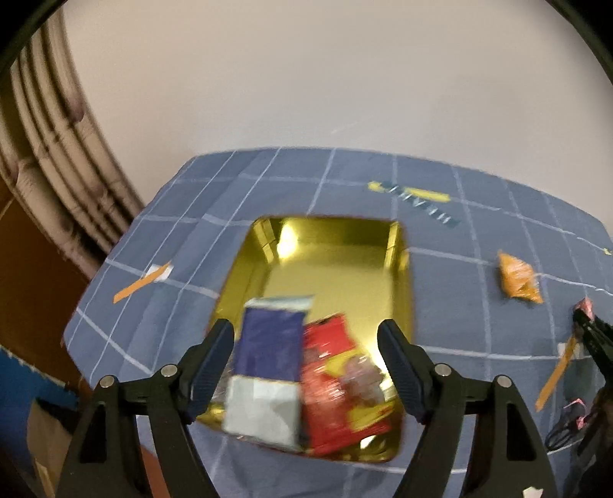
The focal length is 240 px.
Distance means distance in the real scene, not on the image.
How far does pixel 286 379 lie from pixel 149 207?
50.6 centimetres

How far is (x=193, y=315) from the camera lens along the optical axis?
0.255 meters

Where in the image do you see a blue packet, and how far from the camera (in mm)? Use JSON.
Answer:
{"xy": [272, 341], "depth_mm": 172}

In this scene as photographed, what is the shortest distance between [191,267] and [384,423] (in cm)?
29.6

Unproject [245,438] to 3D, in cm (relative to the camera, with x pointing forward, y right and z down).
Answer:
(13.2, -4.4, 12.9)

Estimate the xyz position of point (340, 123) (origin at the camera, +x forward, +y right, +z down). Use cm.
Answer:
(41.1, 6.9, -27.4)

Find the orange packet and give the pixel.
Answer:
(517,278)

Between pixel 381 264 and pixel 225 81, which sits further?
pixel 225 81

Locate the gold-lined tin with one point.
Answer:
(402, 268)

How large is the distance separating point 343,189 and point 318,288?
0.621ft

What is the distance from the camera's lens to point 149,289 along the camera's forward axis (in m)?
0.302

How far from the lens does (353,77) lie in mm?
326

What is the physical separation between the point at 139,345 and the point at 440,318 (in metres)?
0.368

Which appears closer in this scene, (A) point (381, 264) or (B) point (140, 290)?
(A) point (381, 264)

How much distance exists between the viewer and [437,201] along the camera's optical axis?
0.328 metres

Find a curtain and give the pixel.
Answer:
(58, 172)

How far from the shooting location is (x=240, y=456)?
0.519 ft

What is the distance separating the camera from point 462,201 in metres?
0.321

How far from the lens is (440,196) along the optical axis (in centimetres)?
33.4

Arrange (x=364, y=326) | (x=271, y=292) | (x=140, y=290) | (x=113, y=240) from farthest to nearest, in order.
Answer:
(x=113, y=240)
(x=140, y=290)
(x=271, y=292)
(x=364, y=326)

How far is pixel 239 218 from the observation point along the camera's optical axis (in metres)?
0.363

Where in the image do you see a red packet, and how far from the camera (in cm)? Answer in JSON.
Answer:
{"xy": [333, 375], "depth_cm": 15.6}
